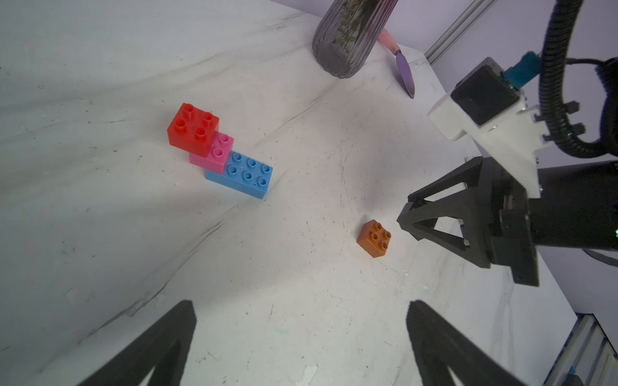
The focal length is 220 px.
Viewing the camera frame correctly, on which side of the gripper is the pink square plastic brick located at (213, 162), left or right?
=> left
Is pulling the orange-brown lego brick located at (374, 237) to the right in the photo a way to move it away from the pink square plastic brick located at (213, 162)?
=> yes
